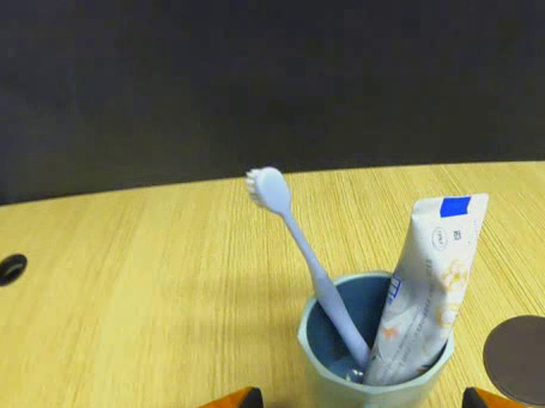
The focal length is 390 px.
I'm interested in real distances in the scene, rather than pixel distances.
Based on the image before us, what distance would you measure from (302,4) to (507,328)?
0.392 m

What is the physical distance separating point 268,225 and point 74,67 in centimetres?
31.0

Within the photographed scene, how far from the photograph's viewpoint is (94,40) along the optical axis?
1.129 ft

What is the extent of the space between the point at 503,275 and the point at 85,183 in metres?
0.535

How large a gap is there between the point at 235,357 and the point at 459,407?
185 mm

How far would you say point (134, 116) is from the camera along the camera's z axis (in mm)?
422

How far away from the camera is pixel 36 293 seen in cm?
38.2

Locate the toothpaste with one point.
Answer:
[429, 292]

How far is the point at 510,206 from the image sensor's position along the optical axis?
409mm

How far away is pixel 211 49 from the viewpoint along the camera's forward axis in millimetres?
364

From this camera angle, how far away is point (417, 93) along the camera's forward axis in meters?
0.400

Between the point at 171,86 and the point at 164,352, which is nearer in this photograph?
the point at 164,352

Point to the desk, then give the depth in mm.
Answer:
(111, 328), 333 mm

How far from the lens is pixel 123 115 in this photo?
41.9 cm

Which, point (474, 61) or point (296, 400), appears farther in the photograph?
point (474, 61)

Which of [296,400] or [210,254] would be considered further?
[210,254]

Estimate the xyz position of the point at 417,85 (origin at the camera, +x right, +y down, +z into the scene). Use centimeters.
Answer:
(15.6, -15.6, 39.2)

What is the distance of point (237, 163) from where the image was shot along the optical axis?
47.8 centimetres

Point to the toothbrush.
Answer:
(309,262)

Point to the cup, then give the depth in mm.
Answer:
[369, 397], 155 mm

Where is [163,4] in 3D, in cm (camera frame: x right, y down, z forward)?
(-12.0, -22.1, 32.2)

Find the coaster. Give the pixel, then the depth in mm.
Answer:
[537, 361], 232 mm
